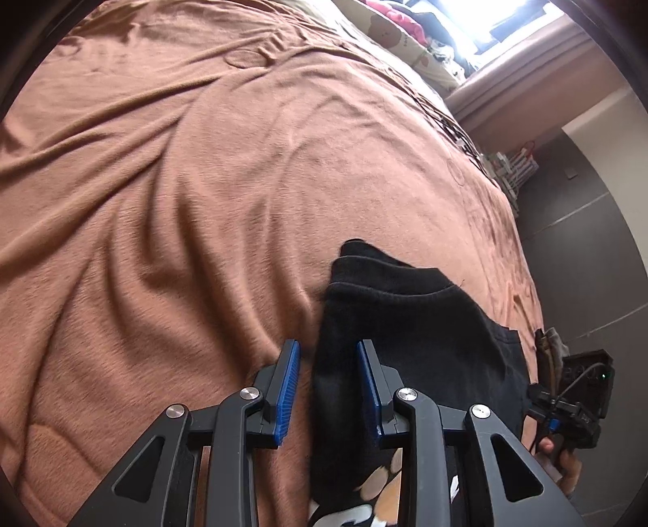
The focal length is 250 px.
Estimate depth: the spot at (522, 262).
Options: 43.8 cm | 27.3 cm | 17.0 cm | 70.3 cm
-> 43.8 cm
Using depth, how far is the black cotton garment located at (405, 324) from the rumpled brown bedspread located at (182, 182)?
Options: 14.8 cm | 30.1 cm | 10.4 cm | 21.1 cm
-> 14.8 cm
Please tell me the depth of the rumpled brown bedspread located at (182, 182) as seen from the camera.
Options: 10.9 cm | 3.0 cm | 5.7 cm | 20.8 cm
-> 10.9 cm
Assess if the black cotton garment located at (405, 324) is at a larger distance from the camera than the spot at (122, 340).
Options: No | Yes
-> Yes
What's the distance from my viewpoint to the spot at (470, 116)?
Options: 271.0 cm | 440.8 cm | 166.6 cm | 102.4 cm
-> 102.4 cm
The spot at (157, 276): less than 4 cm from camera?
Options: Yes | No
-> No
